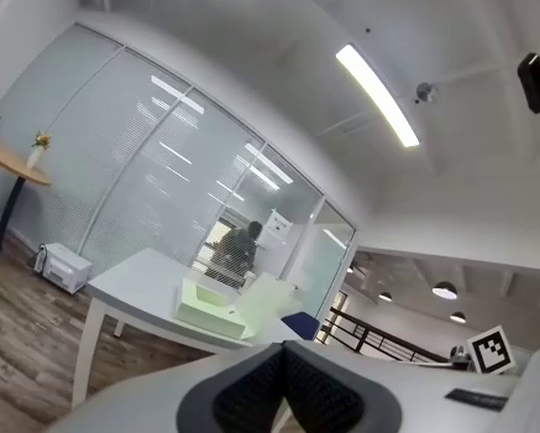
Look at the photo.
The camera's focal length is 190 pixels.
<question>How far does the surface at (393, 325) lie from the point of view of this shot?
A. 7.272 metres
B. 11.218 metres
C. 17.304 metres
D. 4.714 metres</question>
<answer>D</answer>
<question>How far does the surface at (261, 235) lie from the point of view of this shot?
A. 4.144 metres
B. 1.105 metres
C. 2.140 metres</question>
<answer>C</answer>
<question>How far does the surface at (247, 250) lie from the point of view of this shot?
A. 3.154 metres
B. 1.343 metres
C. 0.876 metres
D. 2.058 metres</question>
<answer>D</answer>
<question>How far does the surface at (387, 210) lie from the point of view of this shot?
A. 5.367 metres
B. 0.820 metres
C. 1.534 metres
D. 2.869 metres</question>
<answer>D</answer>
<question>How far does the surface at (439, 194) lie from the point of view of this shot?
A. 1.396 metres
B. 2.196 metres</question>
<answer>B</answer>
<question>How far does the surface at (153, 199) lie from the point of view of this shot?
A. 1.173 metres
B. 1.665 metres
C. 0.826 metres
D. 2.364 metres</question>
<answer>B</answer>
